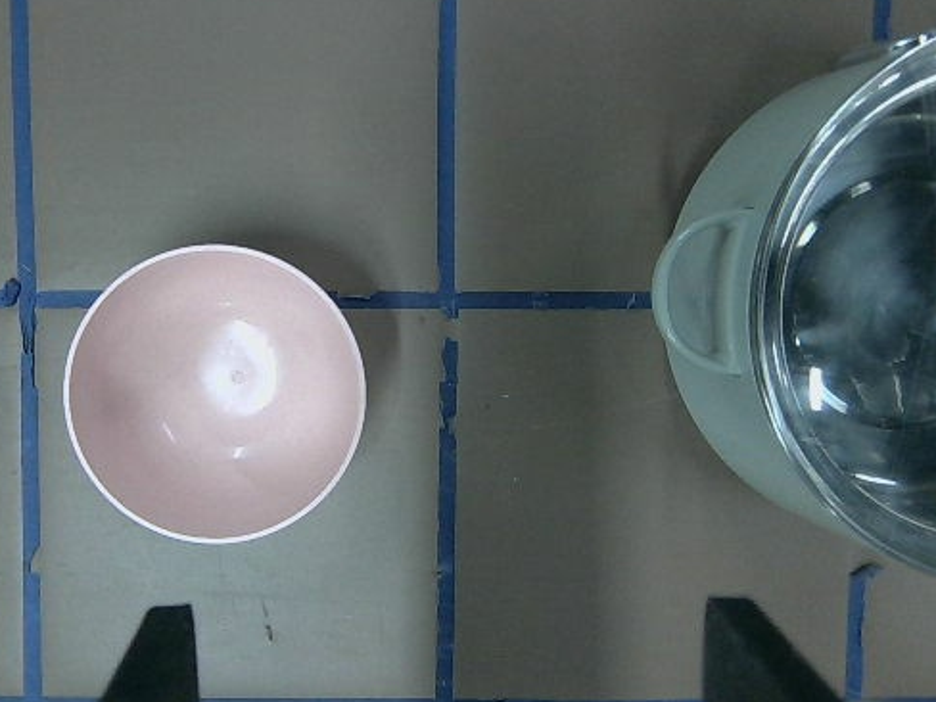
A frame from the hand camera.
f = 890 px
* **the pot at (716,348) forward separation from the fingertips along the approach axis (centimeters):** 24.6
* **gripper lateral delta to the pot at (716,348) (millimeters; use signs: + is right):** 143
